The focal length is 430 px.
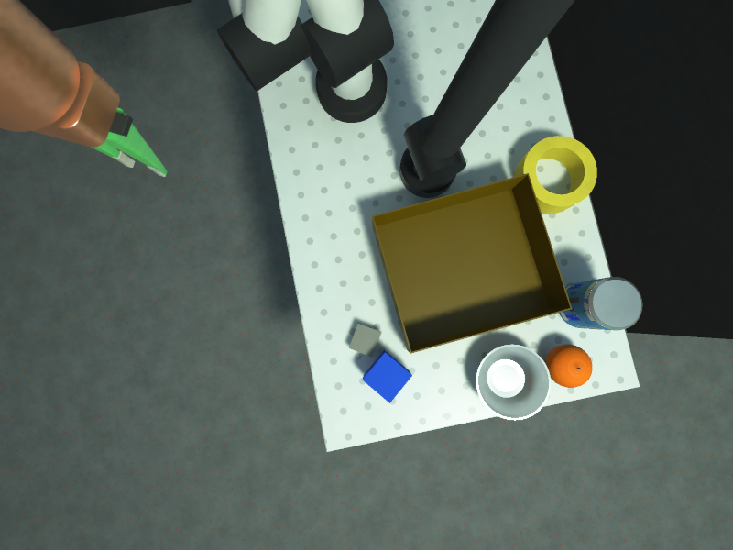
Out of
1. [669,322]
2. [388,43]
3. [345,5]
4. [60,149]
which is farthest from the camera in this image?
[60,149]

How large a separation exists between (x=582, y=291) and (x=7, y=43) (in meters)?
0.652

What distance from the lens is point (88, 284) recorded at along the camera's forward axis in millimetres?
1361

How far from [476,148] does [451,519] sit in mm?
1091

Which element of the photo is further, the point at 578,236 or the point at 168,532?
the point at 168,532

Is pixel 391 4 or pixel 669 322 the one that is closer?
pixel 391 4

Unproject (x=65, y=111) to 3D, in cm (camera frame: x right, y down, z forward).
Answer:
(-17.6, -9.5, 24.9)

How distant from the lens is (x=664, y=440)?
1.279 m

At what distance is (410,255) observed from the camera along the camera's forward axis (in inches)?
27.78

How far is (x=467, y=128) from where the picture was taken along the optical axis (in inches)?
20.10

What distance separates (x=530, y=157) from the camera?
2.202 ft

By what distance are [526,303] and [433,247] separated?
17.5cm

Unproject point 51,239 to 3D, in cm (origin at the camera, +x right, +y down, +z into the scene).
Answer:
(-101.8, -11.4, 137.8)

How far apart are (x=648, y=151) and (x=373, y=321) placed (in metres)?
0.866

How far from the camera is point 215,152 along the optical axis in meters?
1.395

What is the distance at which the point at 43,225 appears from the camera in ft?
4.538

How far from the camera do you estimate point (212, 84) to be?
141.8 centimetres

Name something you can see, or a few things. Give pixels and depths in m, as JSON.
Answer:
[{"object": "block", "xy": [365, 340], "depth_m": 0.676}, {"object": "cube", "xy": [387, 376], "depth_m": 0.638}, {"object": "bin", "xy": [469, 263], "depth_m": 0.702}]
